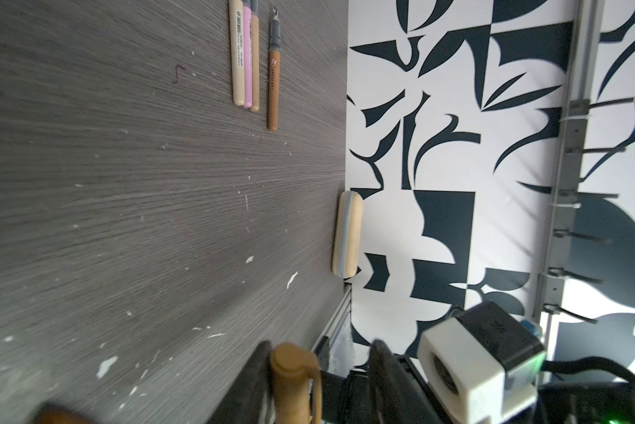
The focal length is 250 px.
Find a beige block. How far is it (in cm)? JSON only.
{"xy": [348, 231], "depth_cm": 52.9}
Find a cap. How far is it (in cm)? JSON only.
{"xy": [293, 386], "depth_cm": 8.2}
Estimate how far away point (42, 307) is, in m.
0.119
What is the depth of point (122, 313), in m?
0.152
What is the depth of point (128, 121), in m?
0.149
